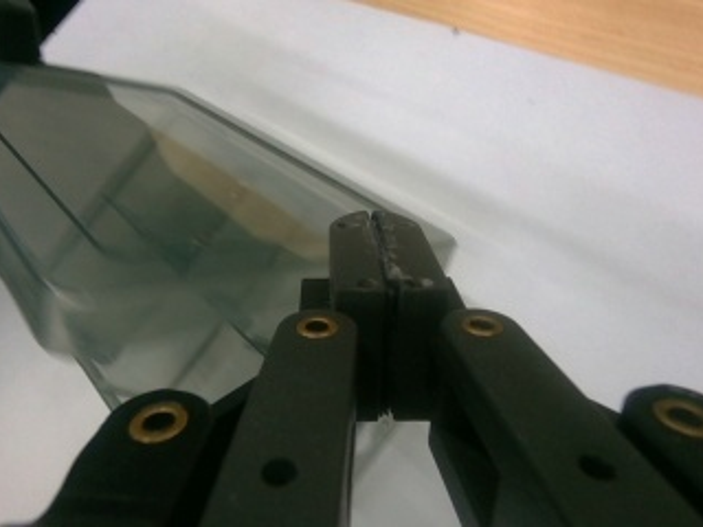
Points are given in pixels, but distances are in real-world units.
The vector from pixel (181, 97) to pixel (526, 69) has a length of 23.8 cm.
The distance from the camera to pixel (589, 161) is 21.2 cm.
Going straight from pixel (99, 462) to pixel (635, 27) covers 30.6 cm.
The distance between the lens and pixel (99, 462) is 5.2 cm.
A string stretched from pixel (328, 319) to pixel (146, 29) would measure 43.8 cm.
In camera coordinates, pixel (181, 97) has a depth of 34.6 cm.
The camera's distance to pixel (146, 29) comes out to 41.3 cm.
